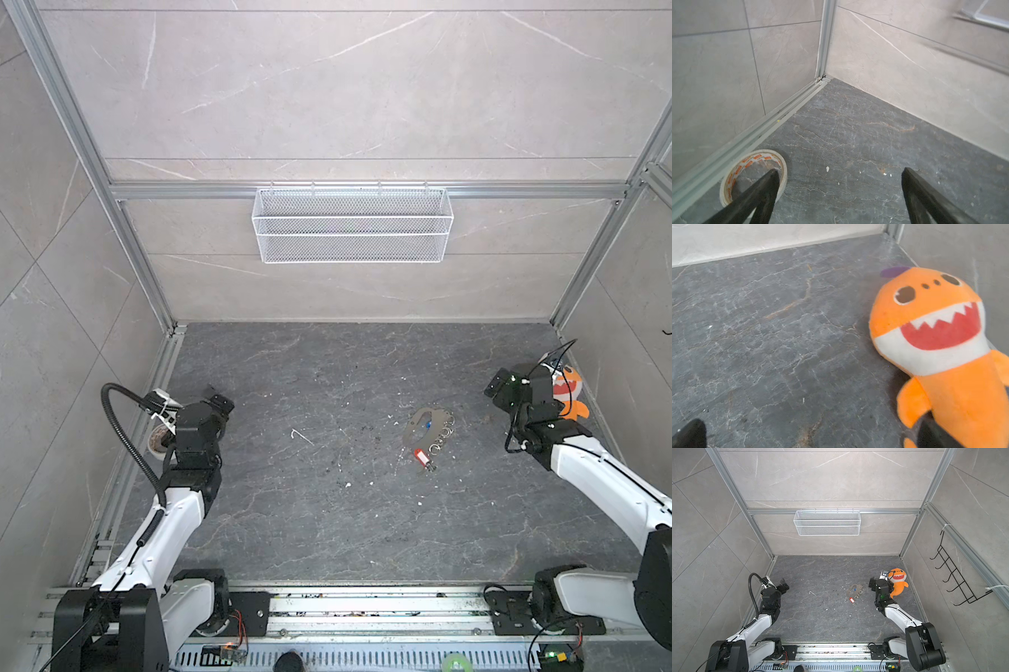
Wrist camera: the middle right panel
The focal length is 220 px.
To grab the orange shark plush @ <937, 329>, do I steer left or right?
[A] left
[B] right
[B]
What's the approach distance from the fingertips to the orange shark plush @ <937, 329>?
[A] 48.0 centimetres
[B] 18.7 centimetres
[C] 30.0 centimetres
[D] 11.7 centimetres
[D]
